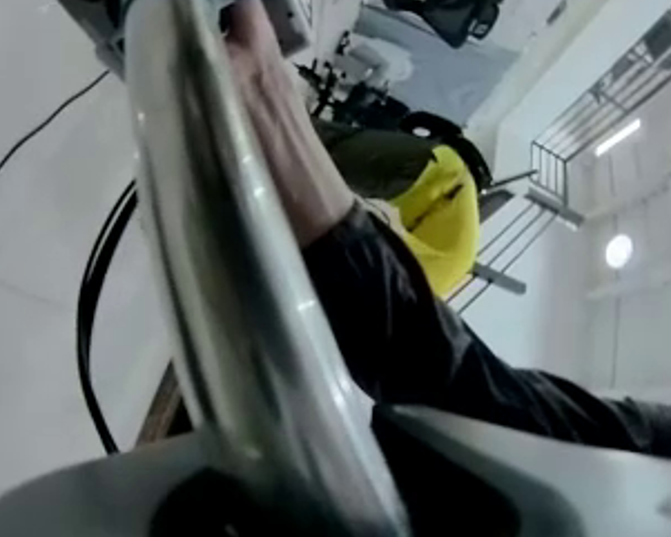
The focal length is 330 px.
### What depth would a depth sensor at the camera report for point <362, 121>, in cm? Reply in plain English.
Close to 269 centimetres.

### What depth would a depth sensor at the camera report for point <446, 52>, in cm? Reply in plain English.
Close to 301 centimetres.

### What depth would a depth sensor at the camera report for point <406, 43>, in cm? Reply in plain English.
Close to 304 centimetres.

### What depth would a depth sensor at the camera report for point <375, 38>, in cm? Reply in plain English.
Close to 301 centimetres.

